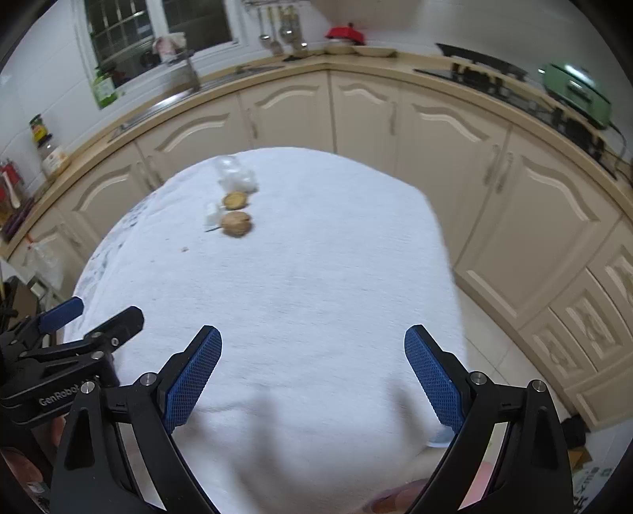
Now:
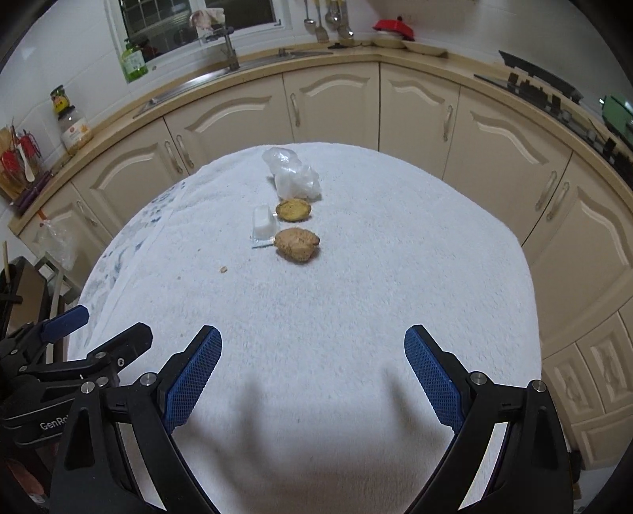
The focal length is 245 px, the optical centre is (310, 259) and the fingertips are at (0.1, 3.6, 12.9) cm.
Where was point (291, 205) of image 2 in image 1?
[232, 197]
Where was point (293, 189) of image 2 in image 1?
[235, 185]
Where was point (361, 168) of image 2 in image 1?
[292, 163]
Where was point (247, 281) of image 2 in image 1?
[201, 254]
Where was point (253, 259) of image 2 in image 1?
[205, 239]
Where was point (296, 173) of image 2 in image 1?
[236, 172]
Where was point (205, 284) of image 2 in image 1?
[171, 261]
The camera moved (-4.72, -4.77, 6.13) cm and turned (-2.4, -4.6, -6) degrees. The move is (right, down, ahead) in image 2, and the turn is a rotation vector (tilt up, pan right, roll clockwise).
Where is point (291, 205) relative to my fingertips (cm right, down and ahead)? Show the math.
In image 1: (232, 197)
Lens distortion: too large to triangulate
Depth ≈ 23.9 cm
Right of the camera = (x - centre x) × depth / focal length = (291 - 310) × 23.9 / 245 = -1.9 cm
Down from the camera = (y - centre y) × depth / focal length = (205 - 259) × 23.9 / 245 = -5.3 cm
Offset = (right, down, depth) - fingertips = (-1.9, -5.3, 23.9) - (0.1, 3.6, 12.9) = (-2.0, -8.9, 11.0) cm
If I closed now, would that point be between the fingertips? no
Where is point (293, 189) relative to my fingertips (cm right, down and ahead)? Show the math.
In image 1: (235, 185)
Lens distortion: too large to triangulate
Depth ≈ 24.8 cm
Right of the camera ≈ -1.8 cm
Down from the camera ≈ -7.3 cm
Offset = (right, down, depth) - fingertips = (-1.8, -7.3, 24.8) - (0.1, 3.6, 12.9) = (-1.9, -10.9, 11.9) cm
If I closed now, would that point be between the fingertips? no
